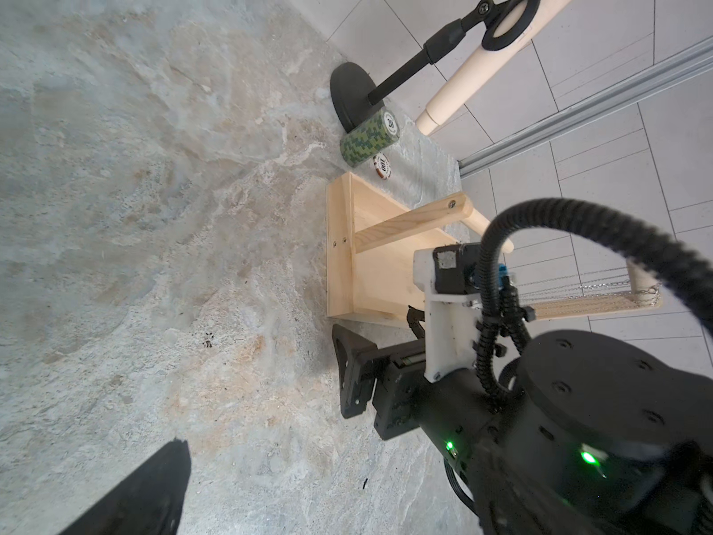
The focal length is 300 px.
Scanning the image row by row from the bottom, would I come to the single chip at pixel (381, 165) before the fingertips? No.
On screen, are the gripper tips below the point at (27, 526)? No.
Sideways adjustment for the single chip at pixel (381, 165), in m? About 0.077 meters right.
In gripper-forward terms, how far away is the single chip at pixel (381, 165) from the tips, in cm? Something like 40.4 centimeters.
